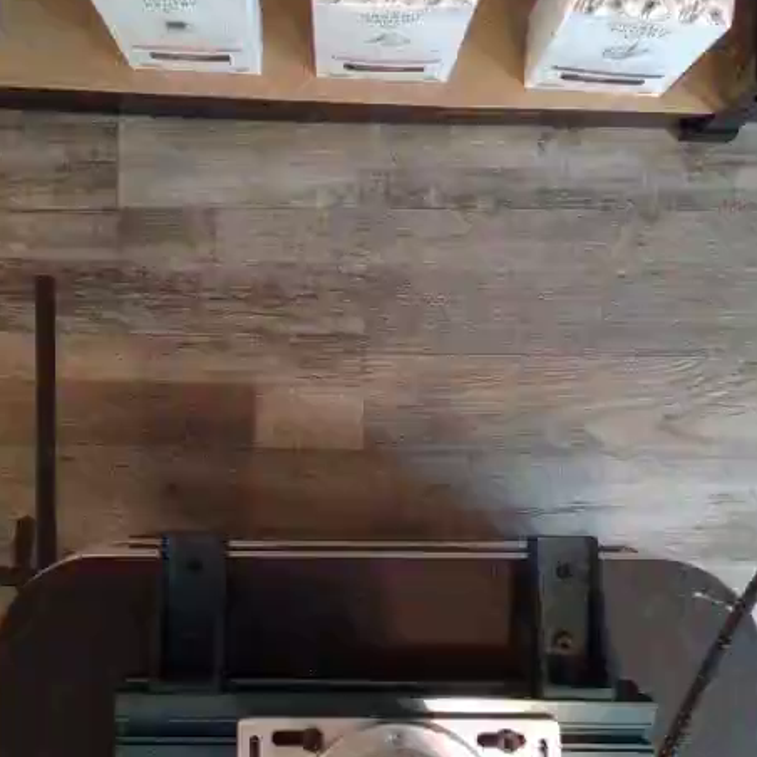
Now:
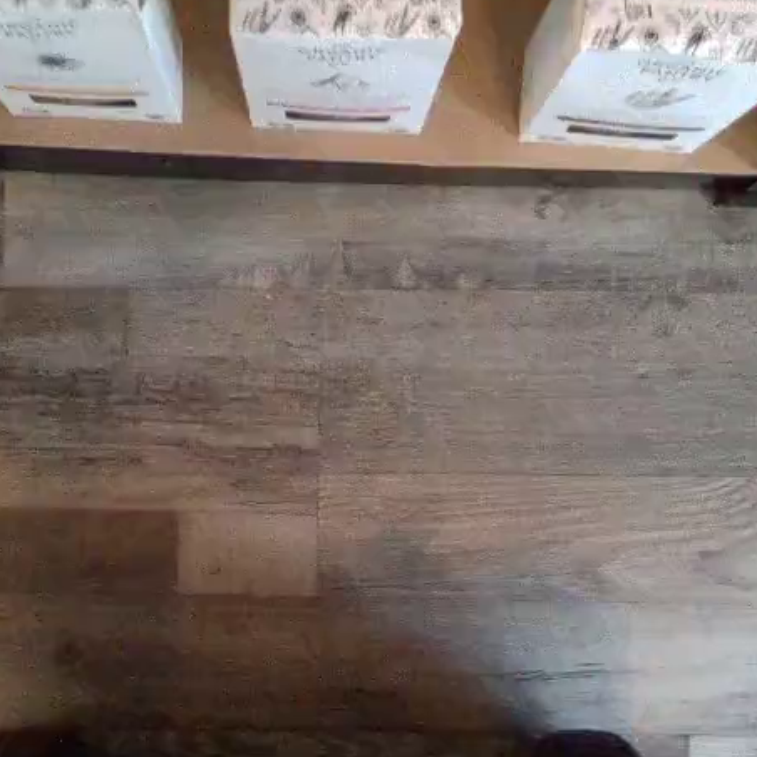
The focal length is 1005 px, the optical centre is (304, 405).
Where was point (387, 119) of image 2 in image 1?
[422, 70]
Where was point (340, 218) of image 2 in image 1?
[383, 152]
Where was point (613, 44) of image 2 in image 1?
[590, 10]
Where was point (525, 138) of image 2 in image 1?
[529, 84]
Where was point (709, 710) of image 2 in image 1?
[671, 539]
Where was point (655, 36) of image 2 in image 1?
[620, 3]
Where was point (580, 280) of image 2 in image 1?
[573, 200]
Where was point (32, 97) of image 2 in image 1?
[151, 54]
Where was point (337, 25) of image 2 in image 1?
out of view
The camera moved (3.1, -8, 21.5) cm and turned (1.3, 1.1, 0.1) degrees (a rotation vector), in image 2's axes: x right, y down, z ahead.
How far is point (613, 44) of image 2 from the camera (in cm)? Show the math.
Same point in image 1: (590, 10)
Lens distortion: small
Corrected for the turn = (590, 10) rotated by (-1.3, -1.1, -0.1) degrees = (566, 38)
Parallax in x = 566 - 613 = -47 px
Pixels from centre = 566 - 304 = 262 px
Depth = (focal length * move right - pixels from centre * move ahead) / parallax = (1005 * 3.1 - 262 * 21.5) / (-47) = (3115.5 - 5633) / (-47) = -2517.5 / (-47) = 53.6 cm
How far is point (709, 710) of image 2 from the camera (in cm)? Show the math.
Same point in image 1: (671, 539)
Lens distortion: small
Corrected for the turn = (671, 539) rotated by (-1.3, -1.1, -0.1) degrees = (651, 561)
Parallax in y = 561 - 710 = -149 px
Pixels from centre = 561 - 405 = 156 px
Depth = (focal length * move down - pixels from centre * move ahead) / parallax = (1005 * (-8) - 156 * 21.5) / (-149) = (-8040 - 3354) / (-149) = -11394 / (-149) = 76.5 cm
